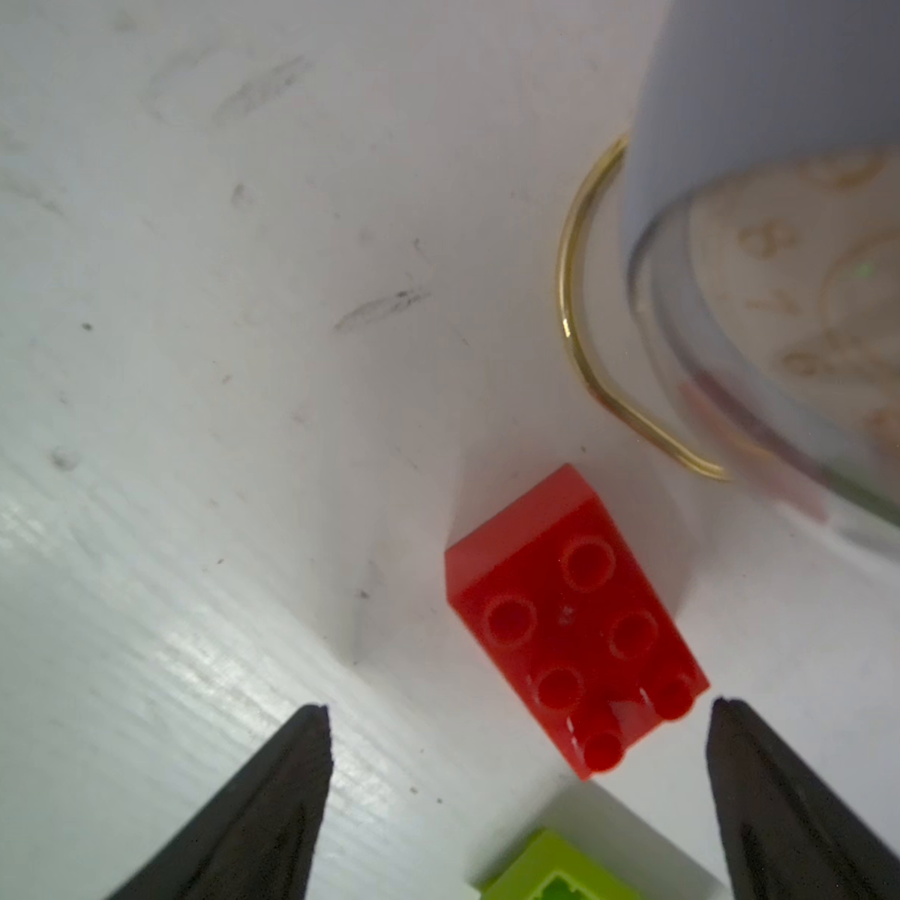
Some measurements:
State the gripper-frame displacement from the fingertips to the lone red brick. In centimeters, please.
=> 1.0 centimeters to the right, 2.0 centimeters up and 0.8 centimeters forward
